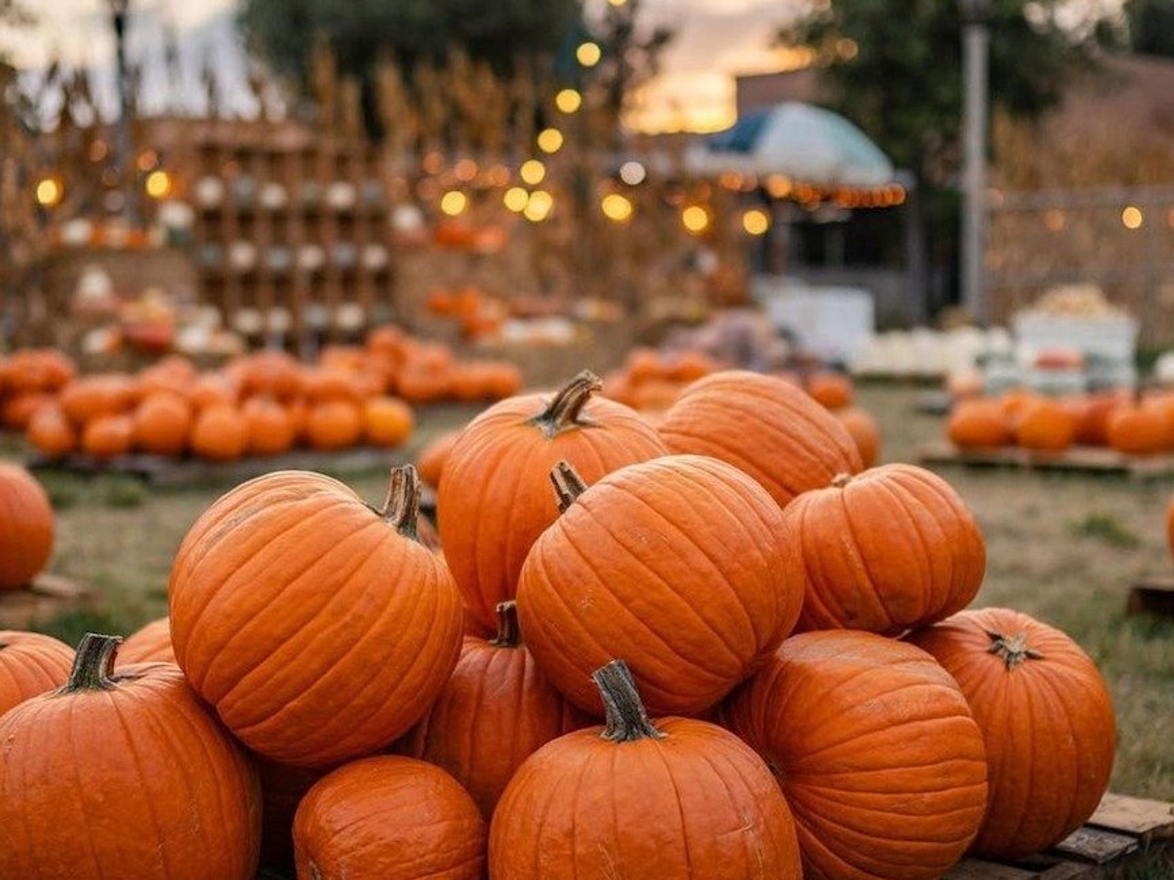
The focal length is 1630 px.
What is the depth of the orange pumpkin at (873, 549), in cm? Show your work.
Endpoints: (789, 535), (982, 535)
Physical span ≈ 31.4 cm
Span in the image = 982 − 789 = 193 px
Distance = focal length × physical span / span in the image = 1630 × 31.4 / 193 = 265.2 cm
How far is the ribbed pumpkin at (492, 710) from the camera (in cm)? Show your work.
Endpoints: (518, 623), (404, 748)
Physical span ≈ 25.9 cm
Span in the image = √((518 − 404)² + (748 − 623)²) = 169 px
Distance = focal length × physical span / span in the image = 1630 × 25.9 / 169 = 249.8 cm
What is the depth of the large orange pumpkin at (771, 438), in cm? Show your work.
Endpoints: (683, 389), (852, 474)
Physical span ≈ 34.6 cm
Span in the image = √((852 − 683)² + (474 − 389)²) = 189 px
Distance = focal length × physical span / span in the image = 1630 × 34.6 / 189 = 298.4 cm
